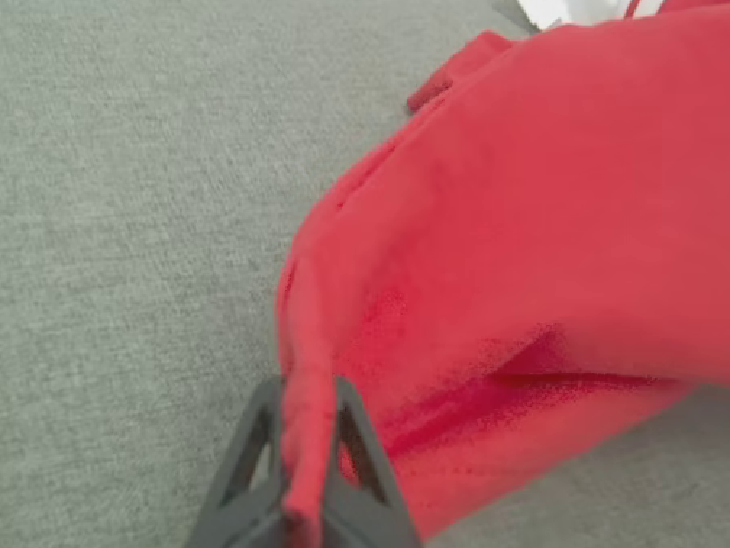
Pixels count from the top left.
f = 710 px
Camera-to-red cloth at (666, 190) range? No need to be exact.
160 mm
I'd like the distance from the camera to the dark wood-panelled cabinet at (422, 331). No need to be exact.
no dark wood-panelled cabinet visible
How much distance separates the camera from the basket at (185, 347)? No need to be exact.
not in view
